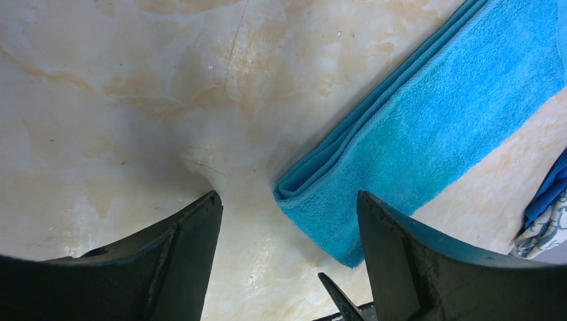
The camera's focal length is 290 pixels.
To center the gripper on the turquoise towel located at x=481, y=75, go left or right?
Options: right | left

right

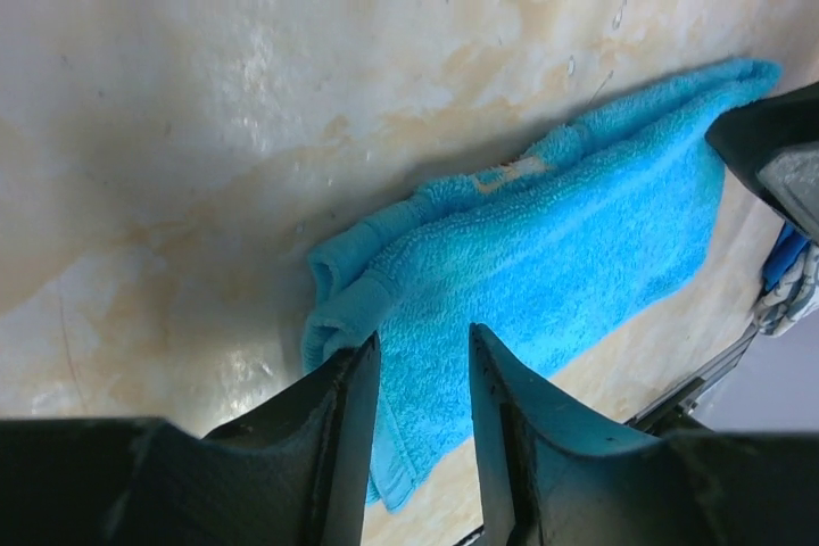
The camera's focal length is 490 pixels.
To center the gripper on the turquoise towel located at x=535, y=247, go left or right?
Options: right | left

right

